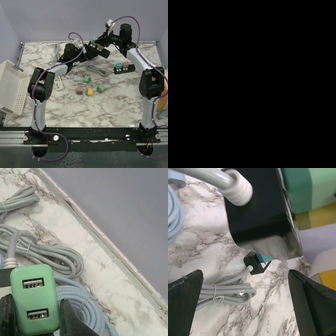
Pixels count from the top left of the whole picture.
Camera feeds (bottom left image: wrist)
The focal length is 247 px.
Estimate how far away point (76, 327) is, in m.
0.097
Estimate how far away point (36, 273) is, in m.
0.142
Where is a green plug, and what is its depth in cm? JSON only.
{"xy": [34, 299], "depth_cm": 13.9}
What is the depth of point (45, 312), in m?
0.138
